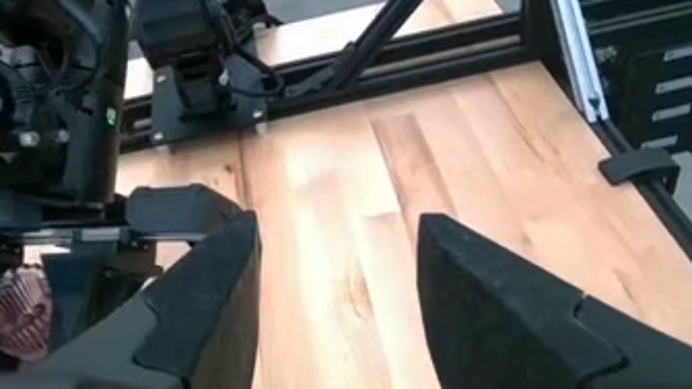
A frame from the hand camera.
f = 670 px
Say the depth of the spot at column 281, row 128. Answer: 70.1 centimeters
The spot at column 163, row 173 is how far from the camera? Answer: 67.3 centimeters
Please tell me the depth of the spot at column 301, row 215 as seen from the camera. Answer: 61.3 centimeters
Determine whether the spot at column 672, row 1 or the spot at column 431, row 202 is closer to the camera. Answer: the spot at column 431, row 202
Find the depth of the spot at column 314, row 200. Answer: 62.4 centimeters
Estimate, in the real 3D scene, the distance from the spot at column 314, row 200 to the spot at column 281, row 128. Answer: 11.5 centimeters
